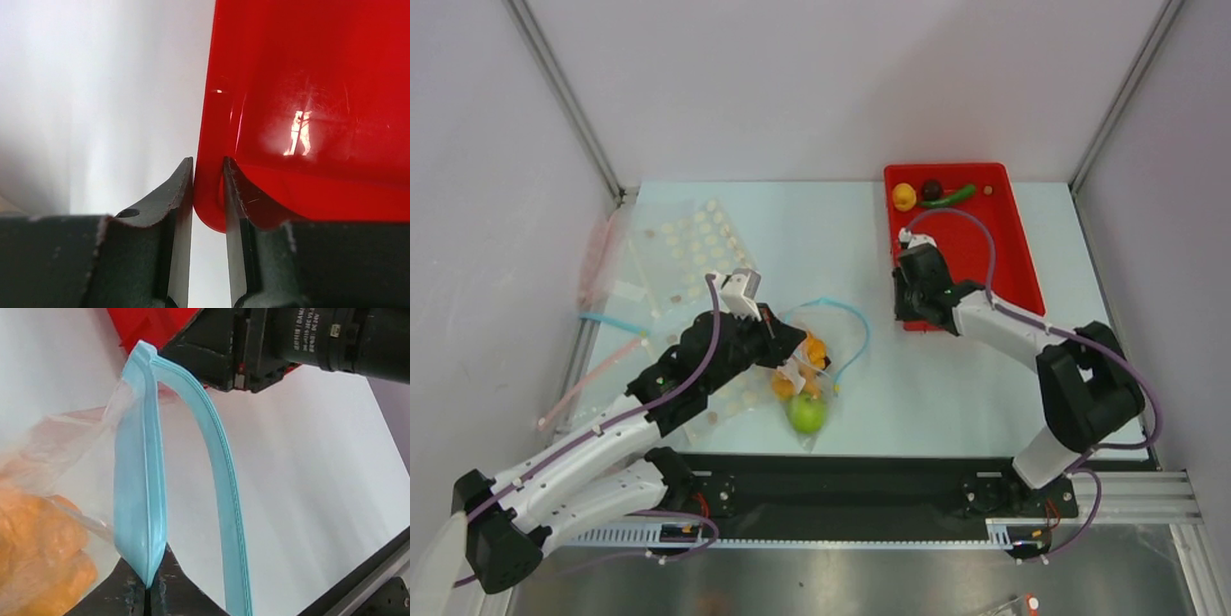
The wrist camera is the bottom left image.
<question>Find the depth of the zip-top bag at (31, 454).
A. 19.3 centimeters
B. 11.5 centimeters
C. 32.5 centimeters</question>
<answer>C. 32.5 centimeters</answer>
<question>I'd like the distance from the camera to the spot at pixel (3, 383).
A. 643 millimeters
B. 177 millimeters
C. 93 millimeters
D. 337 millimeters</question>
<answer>D. 337 millimeters</answer>
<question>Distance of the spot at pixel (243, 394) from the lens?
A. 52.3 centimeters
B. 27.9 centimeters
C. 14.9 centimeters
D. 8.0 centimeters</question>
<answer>A. 52.3 centimeters</answer>
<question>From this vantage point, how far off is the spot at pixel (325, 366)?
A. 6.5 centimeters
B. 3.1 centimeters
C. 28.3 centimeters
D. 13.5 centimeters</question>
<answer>C. 28.3 centimeters</answer>
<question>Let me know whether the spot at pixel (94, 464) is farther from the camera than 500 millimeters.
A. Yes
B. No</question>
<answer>B. No</answer>
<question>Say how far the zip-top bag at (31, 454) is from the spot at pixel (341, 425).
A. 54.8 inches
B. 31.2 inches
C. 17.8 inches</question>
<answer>C. 17.8 inches</answer>
